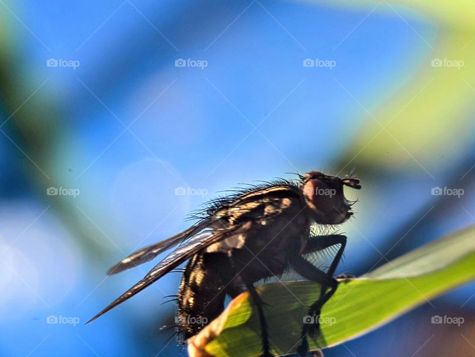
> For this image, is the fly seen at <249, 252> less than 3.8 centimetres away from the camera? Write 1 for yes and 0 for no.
1
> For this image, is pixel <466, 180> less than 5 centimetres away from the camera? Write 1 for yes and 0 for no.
1
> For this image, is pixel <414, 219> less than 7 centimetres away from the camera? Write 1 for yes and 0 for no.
1
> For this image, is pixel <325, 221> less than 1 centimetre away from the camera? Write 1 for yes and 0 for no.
0
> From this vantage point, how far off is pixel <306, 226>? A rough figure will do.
Its depth is about 0.03 metres.
